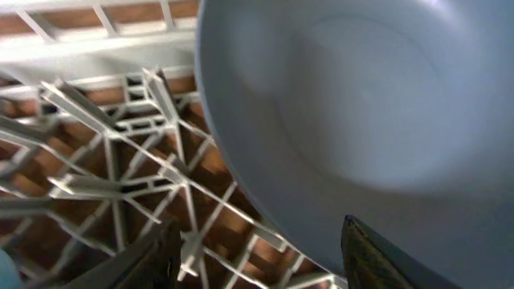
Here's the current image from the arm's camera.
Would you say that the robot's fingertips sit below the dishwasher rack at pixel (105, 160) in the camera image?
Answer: yes
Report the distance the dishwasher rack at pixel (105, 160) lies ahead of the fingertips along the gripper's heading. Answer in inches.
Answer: 4.4 inches
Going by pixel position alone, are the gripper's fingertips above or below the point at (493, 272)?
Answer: above
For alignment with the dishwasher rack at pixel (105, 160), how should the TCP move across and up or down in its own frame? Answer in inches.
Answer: 4.8 inches left, 1.2 inches down
